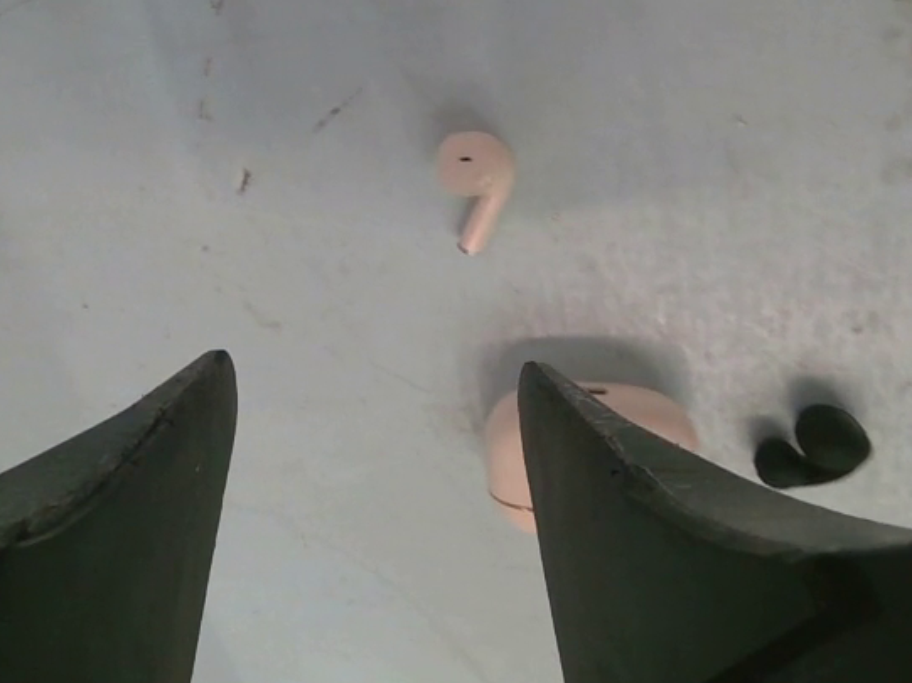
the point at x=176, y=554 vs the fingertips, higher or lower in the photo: lower
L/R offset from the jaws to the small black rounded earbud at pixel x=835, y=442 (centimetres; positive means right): 11
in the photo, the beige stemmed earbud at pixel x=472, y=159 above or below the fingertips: above
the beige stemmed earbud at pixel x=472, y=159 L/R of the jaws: right
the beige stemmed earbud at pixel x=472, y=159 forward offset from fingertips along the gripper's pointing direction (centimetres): 5
